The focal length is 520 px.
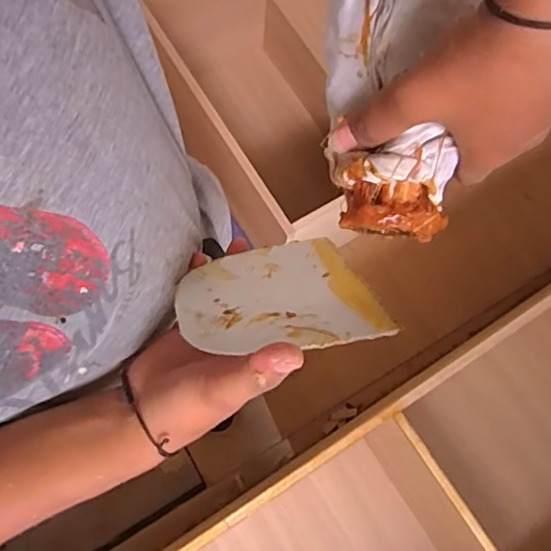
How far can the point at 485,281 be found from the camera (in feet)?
4.651

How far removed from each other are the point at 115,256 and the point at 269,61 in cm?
129.0

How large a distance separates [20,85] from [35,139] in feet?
0.073

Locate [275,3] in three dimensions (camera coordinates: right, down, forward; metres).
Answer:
(-0.001, -0.710, 1.361)

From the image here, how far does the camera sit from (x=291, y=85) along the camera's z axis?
1444mm

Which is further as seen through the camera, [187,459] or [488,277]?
[488,277]

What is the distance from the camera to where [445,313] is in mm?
1378

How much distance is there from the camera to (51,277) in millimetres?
255

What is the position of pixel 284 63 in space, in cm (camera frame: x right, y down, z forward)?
(2.3, -58.0, 142.3)

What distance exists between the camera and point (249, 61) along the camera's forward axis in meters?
1.436

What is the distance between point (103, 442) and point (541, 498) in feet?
4.108

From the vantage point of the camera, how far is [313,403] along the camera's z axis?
1303 mm

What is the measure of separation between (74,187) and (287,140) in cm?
128.2

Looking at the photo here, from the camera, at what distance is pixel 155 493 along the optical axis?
4.030 feet

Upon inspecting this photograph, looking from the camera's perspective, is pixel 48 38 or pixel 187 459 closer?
pixel 48 38

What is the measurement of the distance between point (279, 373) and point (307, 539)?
107.8 cm

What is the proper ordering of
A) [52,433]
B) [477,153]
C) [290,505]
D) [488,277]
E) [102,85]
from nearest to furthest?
1. [102,85]
2. [477,153]
3. [52,433]
4. [290,505]
5. [488,277]

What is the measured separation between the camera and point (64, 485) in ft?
1.025

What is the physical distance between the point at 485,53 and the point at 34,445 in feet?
1.042

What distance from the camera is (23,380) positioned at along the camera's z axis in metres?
0.267

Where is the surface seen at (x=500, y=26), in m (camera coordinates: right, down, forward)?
(0.086, -0.096, 0.200)

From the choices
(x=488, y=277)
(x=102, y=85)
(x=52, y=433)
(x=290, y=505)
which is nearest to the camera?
(x=102, y=85)

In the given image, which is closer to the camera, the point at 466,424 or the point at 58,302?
the point at 58,302
